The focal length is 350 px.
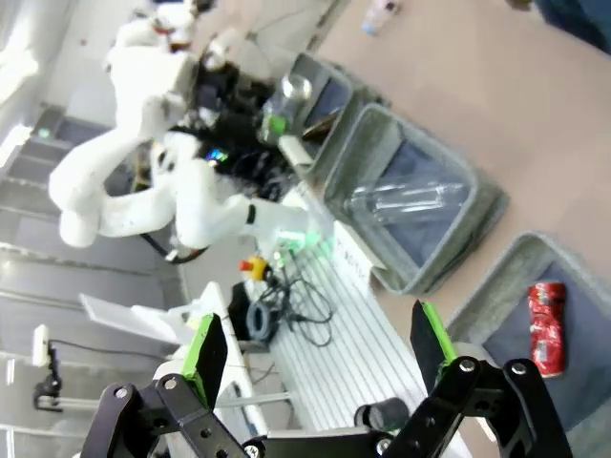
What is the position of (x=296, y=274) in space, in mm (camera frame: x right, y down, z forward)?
(-29, 120, 1067)

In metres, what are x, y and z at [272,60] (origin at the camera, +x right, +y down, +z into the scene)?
(-0.218, -1.145, 2.086)

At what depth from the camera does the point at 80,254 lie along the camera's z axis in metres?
3.577

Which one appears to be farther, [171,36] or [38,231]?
[38,231]

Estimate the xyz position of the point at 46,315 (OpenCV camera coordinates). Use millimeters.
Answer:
(-2649, 818, 2793)

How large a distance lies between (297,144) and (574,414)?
79.8 cm

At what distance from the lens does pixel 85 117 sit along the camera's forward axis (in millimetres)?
4865

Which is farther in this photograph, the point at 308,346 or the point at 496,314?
the point at 308,346

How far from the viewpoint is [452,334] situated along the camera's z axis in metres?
0.459

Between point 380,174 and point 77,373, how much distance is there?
3062 mm

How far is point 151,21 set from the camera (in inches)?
66.04

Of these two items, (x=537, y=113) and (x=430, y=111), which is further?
(x=430, y=111)

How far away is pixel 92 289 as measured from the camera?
3446 mm

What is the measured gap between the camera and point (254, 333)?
3.714 ft

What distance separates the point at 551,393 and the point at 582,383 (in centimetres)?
5.0

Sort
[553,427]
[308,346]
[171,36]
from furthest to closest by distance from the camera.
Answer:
[171,36] > [308,346] > [553,427]

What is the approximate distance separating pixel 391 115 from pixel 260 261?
2.469 feet

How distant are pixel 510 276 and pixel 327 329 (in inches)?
23.25

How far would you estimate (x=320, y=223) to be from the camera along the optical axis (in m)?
1.031

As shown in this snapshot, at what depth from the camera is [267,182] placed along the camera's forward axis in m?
2.879

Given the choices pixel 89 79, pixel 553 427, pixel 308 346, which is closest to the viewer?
pixel 553 427

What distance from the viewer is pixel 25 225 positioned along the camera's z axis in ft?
10.284

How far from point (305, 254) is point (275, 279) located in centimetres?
15.7
